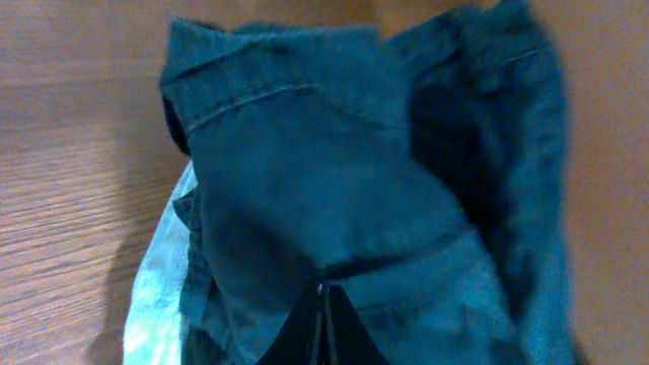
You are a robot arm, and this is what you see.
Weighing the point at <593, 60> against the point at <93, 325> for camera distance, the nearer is the point at <93, 325>.
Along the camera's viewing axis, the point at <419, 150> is 17.0cm out.
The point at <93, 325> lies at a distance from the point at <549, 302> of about 21.3cm.
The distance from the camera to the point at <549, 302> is 14.4cm.
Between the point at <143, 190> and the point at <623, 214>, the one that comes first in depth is the point at <143, 190>.
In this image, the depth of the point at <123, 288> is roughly 16.6cm.
